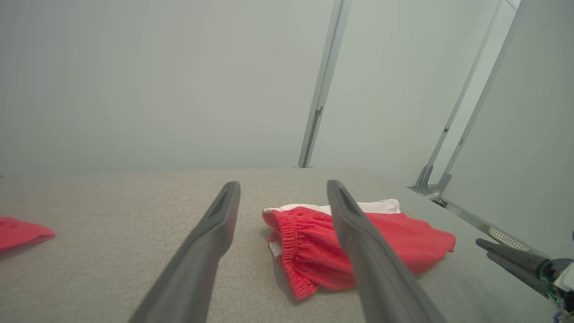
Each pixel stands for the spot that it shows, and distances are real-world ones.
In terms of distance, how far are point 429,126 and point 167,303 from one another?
148.9 centimetres

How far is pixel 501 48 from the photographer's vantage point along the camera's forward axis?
103.0cm

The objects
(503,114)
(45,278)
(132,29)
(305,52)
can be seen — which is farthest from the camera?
(503,114)

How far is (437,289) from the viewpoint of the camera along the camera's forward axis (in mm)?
293

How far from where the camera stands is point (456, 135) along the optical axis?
50.86 inches

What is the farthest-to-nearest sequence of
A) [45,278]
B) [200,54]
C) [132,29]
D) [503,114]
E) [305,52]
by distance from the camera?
[503,114] → [305,52] → [200,54] → [132,29] → [45,278]

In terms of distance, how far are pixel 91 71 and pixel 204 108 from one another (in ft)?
0.951

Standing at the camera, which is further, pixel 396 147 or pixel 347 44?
pixel 396 147

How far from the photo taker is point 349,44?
0.808m

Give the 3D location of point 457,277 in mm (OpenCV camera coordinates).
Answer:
(258, 160, 323)

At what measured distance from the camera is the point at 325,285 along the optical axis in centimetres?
24.2

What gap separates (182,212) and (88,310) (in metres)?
0.155

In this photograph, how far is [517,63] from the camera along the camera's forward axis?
3.158 ft

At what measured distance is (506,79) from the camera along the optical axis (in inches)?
39.82

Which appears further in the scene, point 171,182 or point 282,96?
point 282,96

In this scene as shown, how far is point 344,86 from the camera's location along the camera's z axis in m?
0.882

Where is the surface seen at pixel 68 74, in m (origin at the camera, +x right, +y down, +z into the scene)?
(-0.540, -0.240, 0.518)

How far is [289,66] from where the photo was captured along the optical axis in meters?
0.756

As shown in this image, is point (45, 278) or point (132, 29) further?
point (132, 29)

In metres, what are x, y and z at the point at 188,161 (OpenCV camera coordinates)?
(-0.335, -0.033, 0.750)

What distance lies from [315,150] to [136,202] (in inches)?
29.47

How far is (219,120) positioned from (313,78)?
0.376 metres

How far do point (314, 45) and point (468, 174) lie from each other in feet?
3.611
